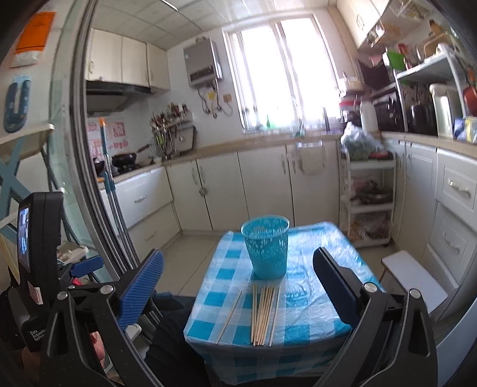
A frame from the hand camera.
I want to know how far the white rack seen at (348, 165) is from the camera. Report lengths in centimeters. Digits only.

90.3

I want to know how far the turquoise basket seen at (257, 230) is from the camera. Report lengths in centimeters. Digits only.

55.5

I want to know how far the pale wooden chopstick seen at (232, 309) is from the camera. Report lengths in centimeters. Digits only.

40.9

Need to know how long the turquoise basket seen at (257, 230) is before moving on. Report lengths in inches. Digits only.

7.5

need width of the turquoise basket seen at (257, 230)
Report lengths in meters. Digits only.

0.111

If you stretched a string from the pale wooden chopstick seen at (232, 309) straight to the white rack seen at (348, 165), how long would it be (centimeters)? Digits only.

94.2

